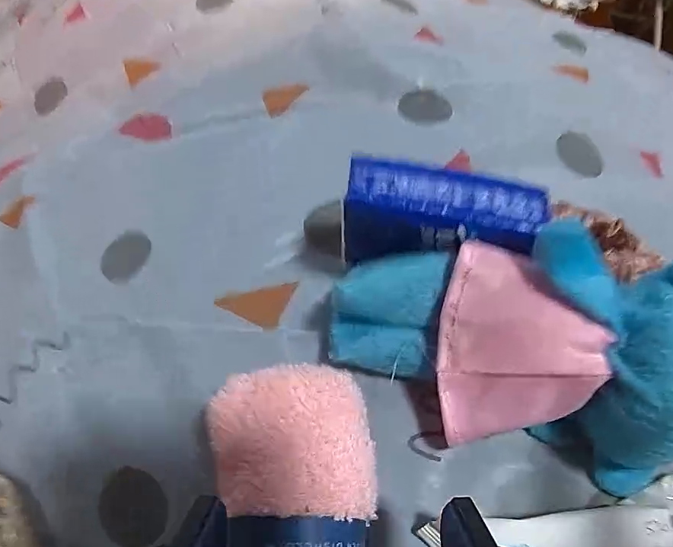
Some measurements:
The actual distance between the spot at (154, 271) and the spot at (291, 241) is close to seven centimetres.
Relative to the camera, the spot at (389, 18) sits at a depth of thirty-one centimetres.
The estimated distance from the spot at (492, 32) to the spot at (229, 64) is twenty-one centimetres.
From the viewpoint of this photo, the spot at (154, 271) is twenty-one centimetres away.
